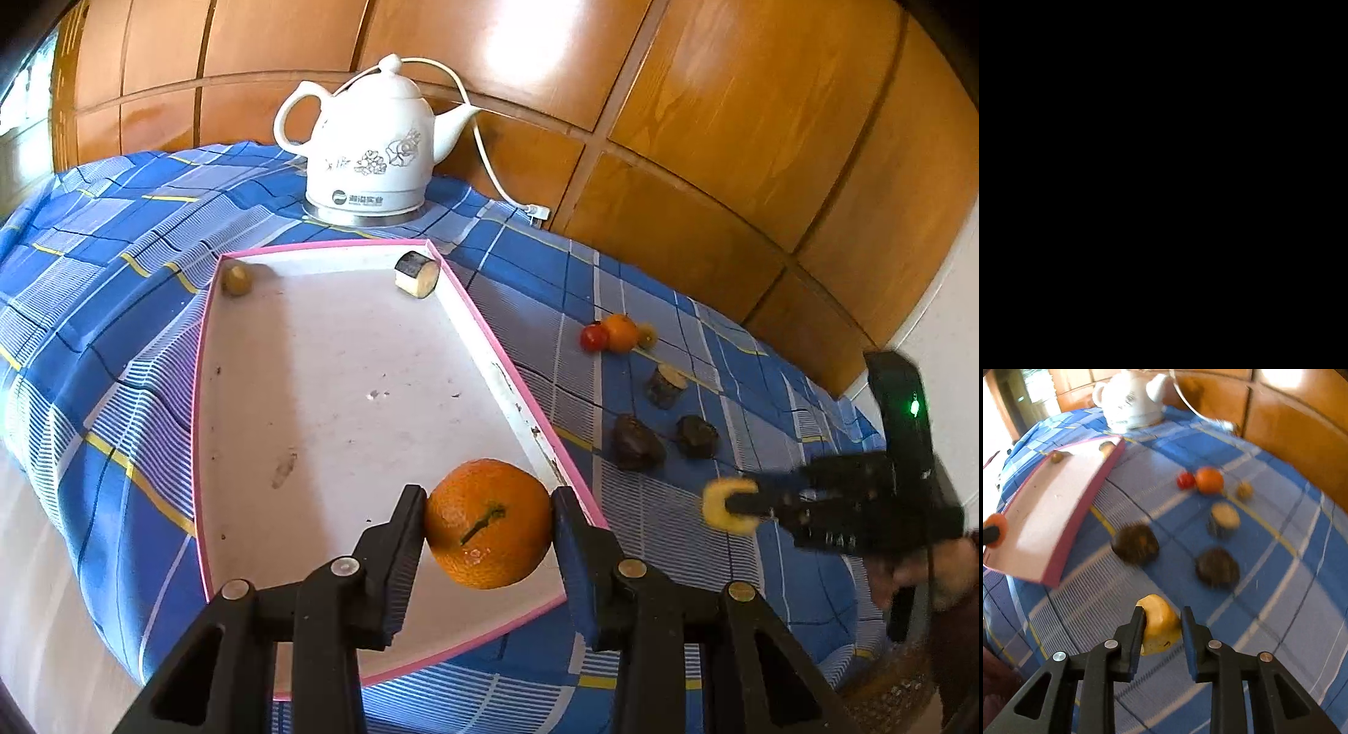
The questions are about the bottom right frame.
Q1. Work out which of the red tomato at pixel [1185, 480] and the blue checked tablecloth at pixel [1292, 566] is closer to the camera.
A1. I'd say the blue checked tablecloth.

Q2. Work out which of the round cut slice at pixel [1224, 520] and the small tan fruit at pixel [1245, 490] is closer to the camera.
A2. I'd say the round cut slice.

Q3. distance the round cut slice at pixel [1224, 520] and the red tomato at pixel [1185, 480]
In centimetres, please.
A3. Best guess: 8.3 cm.

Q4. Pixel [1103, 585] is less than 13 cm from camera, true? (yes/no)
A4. No.

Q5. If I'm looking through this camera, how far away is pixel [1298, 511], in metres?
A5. That's 0.215 m.

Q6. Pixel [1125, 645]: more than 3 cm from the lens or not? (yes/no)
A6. Yes.

